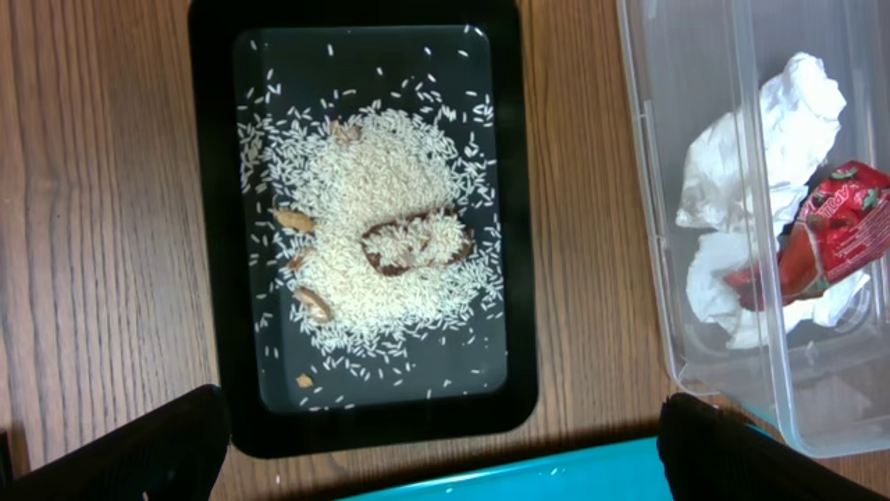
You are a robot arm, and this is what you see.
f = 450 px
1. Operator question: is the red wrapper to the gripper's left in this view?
No.
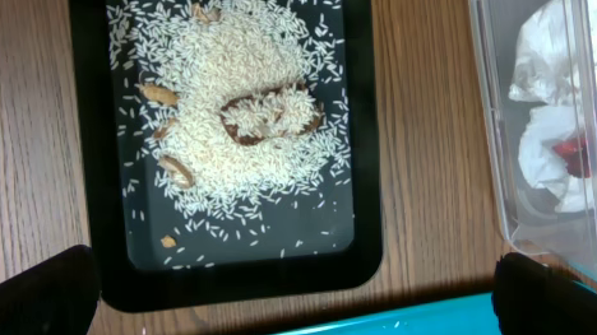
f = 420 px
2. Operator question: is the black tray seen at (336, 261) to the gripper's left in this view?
No.
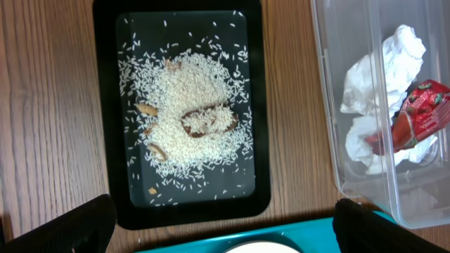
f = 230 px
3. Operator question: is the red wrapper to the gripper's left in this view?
No.
